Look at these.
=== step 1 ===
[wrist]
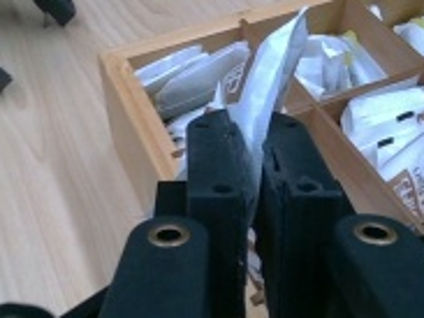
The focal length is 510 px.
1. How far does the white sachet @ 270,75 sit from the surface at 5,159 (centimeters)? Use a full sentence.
The surface at 5,159 and the white sachet @ 270,75 are 23.8 centimetres apart.
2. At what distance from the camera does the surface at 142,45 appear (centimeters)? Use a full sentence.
The range from the camera to the surface at 142,45 is 25.7 centimetres.
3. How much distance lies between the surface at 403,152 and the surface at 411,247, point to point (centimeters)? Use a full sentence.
From the surface at 403,152 to the surface at 411,247 it is 18.3 centimetres.
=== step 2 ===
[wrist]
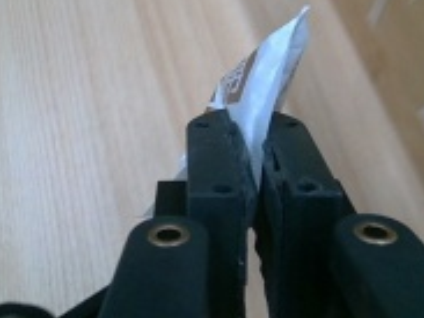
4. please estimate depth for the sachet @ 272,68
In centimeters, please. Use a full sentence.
The sachet @ 272,68 lies at roughly 11.0 centimetres from the camera.
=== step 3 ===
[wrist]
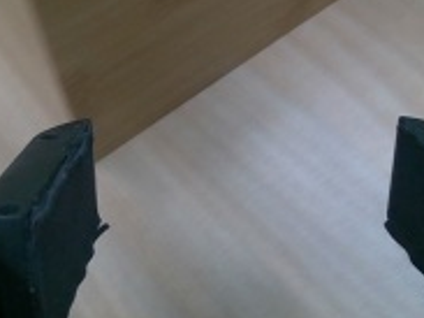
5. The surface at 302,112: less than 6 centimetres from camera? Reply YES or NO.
NO
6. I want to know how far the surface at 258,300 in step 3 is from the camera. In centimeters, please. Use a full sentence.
The surface at 258,300 in step 3 is at a depth of 13.4 centimetres.
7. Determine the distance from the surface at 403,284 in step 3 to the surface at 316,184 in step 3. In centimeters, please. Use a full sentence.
Taking depth into account, the surface at 403,284 in step 3 and the surface at 316,184 in step 3 are 3.5 centimetres apart.
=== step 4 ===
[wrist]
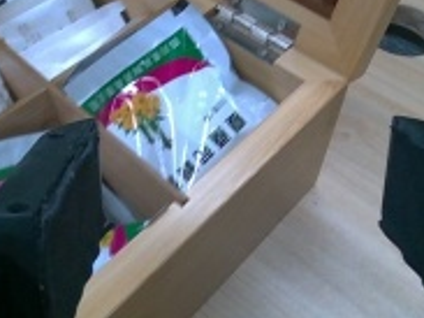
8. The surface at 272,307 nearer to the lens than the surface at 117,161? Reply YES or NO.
NO
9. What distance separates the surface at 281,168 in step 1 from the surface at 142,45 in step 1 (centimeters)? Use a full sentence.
The surface at 281,168 in step 1 and the surface at 142,45 in step 1 sit about 18.9 centimetres from each other.
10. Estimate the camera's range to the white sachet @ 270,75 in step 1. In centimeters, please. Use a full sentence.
The estimated depth of the white sachet @ 270,75 in step 1 from the camera is 11.2 centimetres.
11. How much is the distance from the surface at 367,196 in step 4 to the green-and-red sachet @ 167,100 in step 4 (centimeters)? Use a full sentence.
The actual distance between the surface at 367,196 in step 4 and the green-and-red sachet @ 167,100 in step 4 is close to 11.1 centimetres.
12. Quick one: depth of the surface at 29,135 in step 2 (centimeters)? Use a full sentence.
The range from the camera to the surface at 29,135 in step 2 is 18.8 centimetres.
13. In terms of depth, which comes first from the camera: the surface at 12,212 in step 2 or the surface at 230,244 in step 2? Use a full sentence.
Of the two, the surface at 12,212 in step 2 and the surface at 230,244 in step 2, the one nearest the camera is the surface at 230,244 in step 2.
